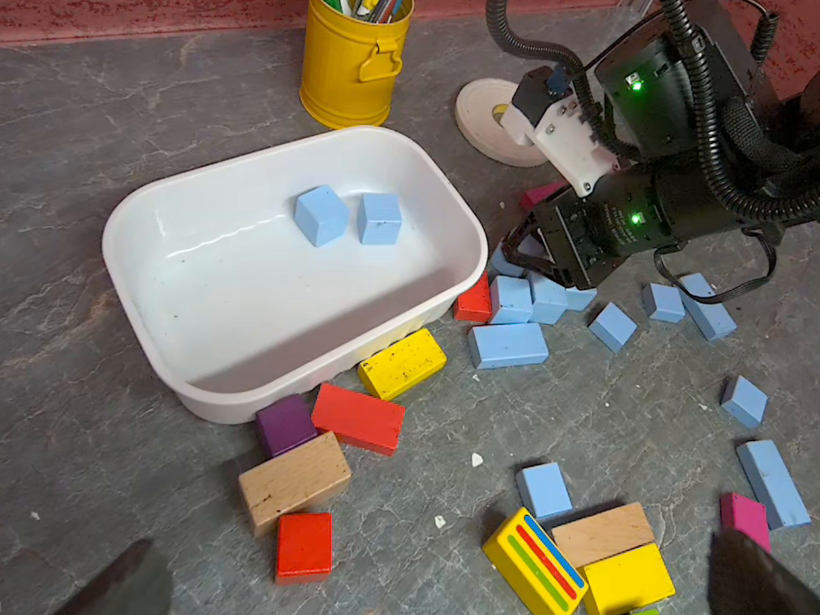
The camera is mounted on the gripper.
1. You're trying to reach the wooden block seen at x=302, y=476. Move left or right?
That's left.
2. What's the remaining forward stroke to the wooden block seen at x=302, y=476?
Roughly 17.1 cm.
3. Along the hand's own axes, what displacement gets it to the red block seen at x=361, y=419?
In the end effector's own frame, reaching the red block seen at x=361, y=419 takes a move of 5.2 cm left, 17.3 cm down and 21.8 cm forward.
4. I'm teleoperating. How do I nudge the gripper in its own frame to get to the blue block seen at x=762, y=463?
Shift 25.9 cm right, 25.2 cm down and 25.6 cm forward.
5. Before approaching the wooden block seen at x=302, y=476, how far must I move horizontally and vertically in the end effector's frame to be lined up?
Go 8.1 cm left and 17.0 cm down.
